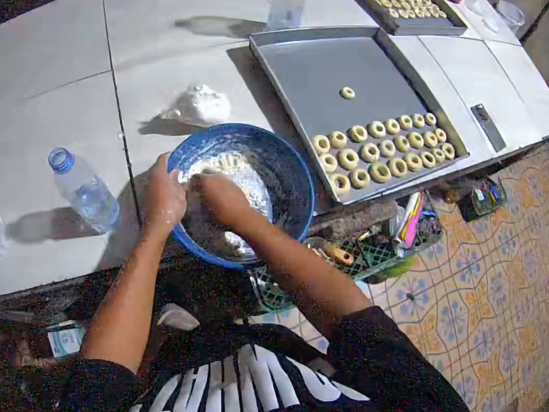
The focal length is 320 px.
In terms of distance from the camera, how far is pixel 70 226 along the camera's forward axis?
0.498 metres

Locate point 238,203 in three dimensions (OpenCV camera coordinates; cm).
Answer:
(-5.8, -0.4, 50.9)

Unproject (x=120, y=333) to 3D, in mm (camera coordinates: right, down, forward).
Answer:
(-205, 176, 375)

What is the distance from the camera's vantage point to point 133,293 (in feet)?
1.337

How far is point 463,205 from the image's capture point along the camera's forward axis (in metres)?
1.800

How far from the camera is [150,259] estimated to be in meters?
0.427

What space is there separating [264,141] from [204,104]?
0.137 metres

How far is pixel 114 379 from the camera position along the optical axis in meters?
0.341

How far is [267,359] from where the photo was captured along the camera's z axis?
0.359m

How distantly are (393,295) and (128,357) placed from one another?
58.91 inches

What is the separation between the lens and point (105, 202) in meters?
0.510

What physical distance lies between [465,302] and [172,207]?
188.0 cm

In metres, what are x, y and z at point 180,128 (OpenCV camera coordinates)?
(-0.180, -0.155, 0.599)

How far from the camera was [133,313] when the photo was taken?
0.395 m

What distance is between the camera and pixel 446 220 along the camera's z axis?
1.818 metres
